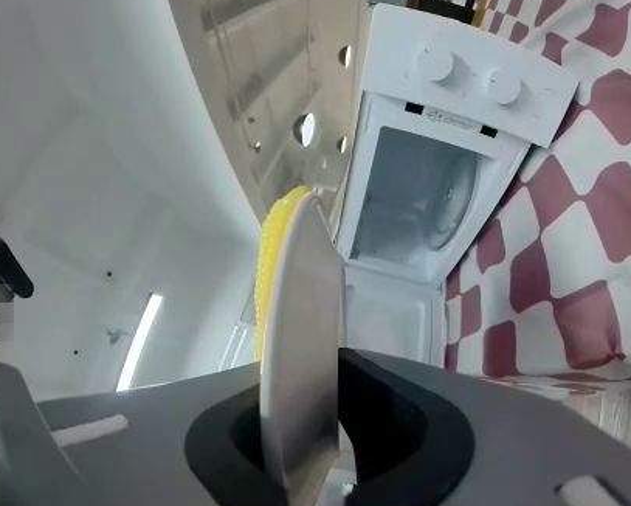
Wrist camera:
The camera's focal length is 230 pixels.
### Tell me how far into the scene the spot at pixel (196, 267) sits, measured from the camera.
337.8 centimeters

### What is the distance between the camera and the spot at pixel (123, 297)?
245.4 centimeters

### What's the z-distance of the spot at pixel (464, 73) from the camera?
17.2 centimeters

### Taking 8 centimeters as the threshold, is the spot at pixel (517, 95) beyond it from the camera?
yes

